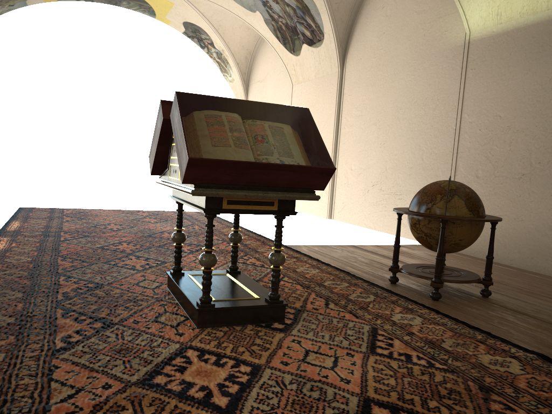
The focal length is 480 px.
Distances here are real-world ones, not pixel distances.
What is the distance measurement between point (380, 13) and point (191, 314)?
33.7 ft

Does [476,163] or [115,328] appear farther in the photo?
[476,163]

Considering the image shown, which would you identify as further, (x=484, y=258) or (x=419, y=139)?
(x=419, y=139)

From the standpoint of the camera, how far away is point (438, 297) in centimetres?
546

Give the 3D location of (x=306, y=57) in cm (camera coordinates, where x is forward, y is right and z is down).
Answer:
(1476, 96, -491)

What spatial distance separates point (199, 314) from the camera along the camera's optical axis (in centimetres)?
396

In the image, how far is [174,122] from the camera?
3.97 m

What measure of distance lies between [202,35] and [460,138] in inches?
542

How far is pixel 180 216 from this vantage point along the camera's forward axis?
502cm

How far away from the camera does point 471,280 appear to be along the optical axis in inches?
222

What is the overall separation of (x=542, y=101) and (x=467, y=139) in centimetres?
161

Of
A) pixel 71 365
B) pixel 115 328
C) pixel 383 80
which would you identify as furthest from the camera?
pixel 383 80

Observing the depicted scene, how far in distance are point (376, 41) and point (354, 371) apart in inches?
411

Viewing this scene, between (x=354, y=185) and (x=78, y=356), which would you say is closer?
(x=78, y=356)

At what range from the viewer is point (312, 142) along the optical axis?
13.5 ft

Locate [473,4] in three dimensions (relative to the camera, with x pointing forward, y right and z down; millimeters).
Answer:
(8809, 3641, -3917)

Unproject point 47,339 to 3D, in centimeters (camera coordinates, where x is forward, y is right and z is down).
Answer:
(352, -168, 91)

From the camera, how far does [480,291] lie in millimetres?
5844

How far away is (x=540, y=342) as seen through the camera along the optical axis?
4294mm

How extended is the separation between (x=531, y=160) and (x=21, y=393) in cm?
783

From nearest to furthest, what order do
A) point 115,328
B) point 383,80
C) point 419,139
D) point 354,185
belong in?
point 115,328 → point 419,139 → point 383,80 → point 354,185

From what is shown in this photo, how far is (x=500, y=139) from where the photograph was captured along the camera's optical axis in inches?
330

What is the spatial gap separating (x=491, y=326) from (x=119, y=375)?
352 centimetres
